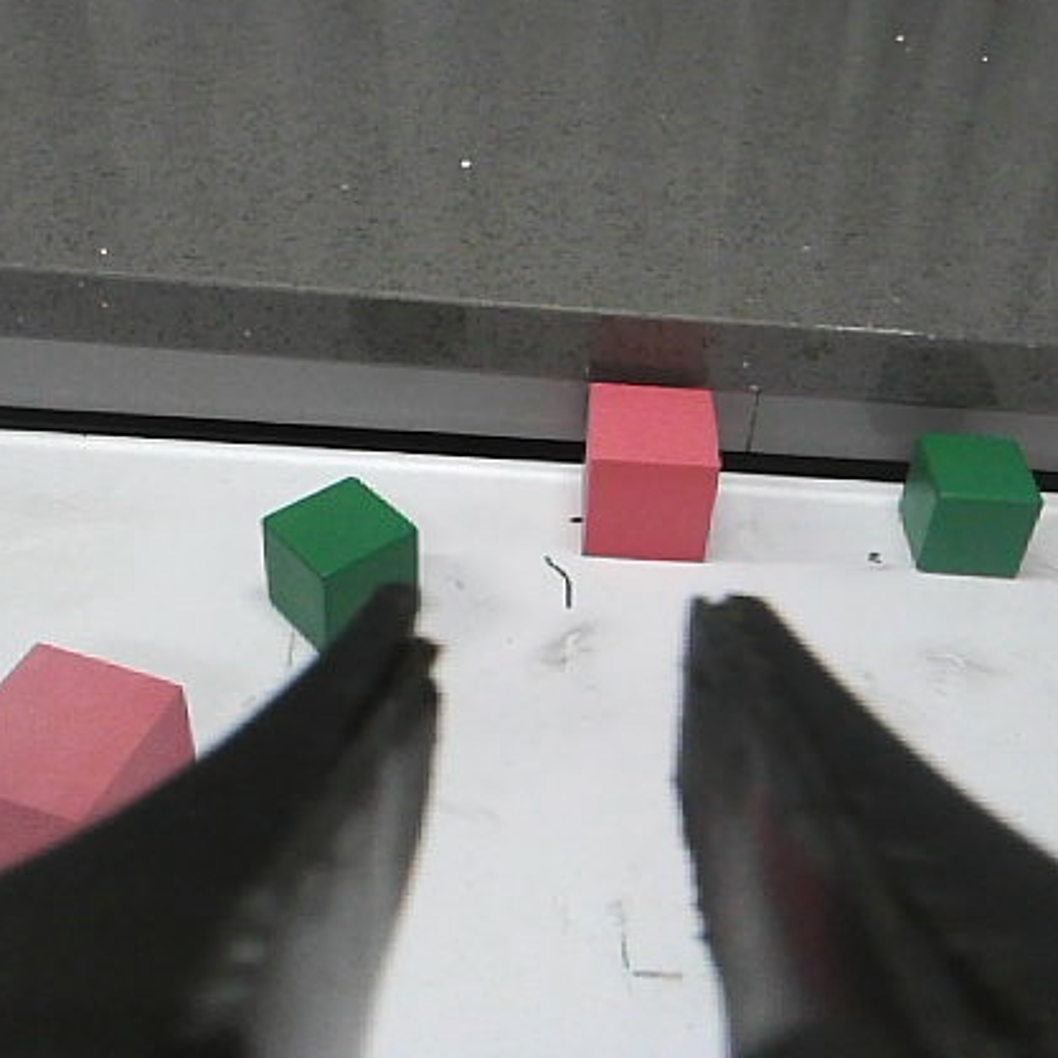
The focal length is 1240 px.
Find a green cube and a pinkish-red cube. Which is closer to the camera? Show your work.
Green cube: pixel (973, 501), depth ≈ 57.4 cm
Pinkish-red cube: pixel (77, 734), depth ≈ 41.8 cm
Compare the depths: 41.8 < 57.4
Answer: pinkish-red cube
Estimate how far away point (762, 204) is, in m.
0.703
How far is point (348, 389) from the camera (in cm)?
63.2
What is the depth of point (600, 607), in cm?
56.6
